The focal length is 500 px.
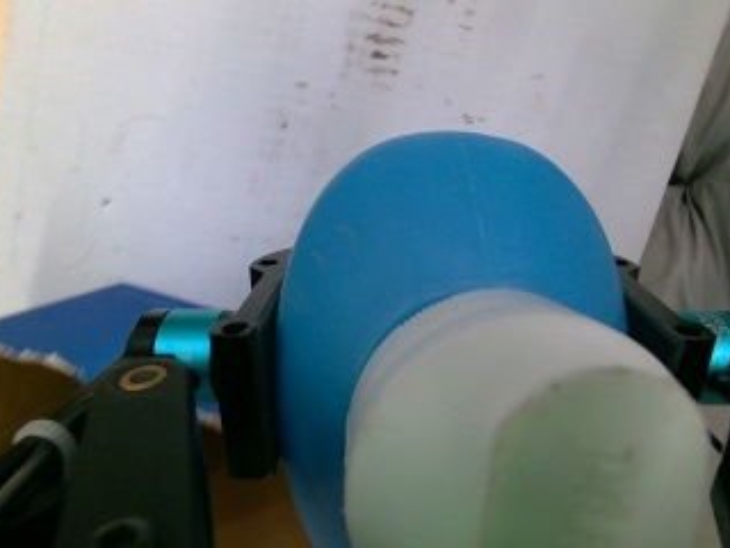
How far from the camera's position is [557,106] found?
1.179ft

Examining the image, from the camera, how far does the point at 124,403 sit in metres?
0.069

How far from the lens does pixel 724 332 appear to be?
84 mm

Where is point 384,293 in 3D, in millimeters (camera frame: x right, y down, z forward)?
(3, 3, 78)

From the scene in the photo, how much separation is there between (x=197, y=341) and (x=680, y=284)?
0.521 metres

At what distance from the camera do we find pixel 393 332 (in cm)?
7.3

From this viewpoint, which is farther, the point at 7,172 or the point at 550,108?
the point at 7,172

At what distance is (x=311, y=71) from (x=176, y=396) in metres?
0.337

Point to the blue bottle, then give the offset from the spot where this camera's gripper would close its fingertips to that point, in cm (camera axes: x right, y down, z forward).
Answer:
[448,229], offset (-0.3, -1.5, -3.3)

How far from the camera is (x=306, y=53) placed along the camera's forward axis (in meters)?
0.363

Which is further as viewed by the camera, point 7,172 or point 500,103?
point 7,172

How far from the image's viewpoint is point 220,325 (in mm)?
85

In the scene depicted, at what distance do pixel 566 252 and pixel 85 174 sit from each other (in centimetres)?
39.6

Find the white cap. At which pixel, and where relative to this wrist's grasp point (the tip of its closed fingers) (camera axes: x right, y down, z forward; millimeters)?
(521, 425), offset (-1, 8, -63)

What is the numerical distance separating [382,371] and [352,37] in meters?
0.348

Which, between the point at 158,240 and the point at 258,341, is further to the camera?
the point at 158,240

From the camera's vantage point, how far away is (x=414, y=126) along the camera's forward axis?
36.7 cm

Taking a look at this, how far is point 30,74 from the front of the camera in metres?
0.376

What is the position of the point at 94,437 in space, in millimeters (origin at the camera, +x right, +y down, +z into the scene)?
(-33, 20, 63)
